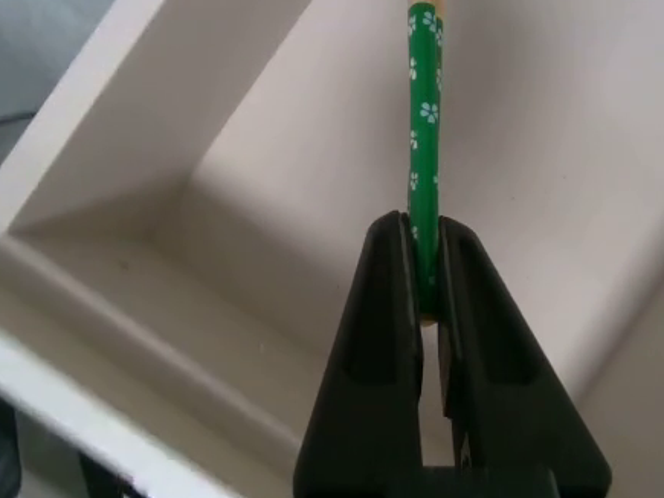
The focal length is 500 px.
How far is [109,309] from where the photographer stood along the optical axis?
0.246 meters

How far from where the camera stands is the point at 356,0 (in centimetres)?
35.5

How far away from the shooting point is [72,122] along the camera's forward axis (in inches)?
9.79

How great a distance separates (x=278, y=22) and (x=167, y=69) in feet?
0.327

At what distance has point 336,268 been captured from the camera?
0.366 metres

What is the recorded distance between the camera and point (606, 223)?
0.338 m

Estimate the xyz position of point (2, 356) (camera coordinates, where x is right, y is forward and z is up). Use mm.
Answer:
(-124, 201, -41)

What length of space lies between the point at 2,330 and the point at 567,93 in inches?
14.01

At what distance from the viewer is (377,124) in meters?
0.360

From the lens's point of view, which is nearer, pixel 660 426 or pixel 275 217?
pixel 660 426

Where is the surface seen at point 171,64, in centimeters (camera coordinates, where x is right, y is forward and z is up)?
(-8.6, 27.9, 10.0)

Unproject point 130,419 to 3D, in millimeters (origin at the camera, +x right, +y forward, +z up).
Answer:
(-76, 198, -65)

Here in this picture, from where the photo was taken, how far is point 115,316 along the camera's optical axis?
0.243 meters

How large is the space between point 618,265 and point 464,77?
0.576 feet

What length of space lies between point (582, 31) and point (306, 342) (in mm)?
303

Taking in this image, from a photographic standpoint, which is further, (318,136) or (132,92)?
(318,136)

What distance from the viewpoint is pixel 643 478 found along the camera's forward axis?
0.233 metres

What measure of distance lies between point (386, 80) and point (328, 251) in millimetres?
131

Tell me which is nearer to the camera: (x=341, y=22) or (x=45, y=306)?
(x=45, y=306)

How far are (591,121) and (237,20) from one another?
0.250m

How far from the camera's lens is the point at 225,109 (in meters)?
0.357
